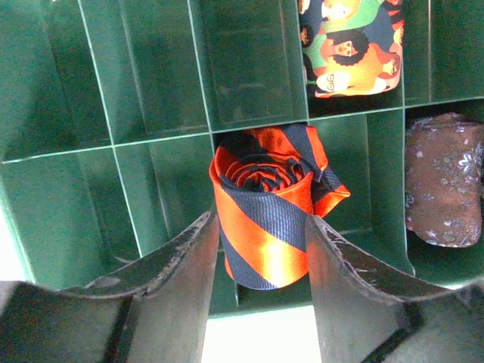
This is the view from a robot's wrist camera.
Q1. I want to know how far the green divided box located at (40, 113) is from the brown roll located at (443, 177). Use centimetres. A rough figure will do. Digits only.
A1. 26

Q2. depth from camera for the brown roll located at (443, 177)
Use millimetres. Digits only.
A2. 191

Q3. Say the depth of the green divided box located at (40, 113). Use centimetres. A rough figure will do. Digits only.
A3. 22

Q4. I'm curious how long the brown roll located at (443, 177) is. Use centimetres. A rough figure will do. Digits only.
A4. 8

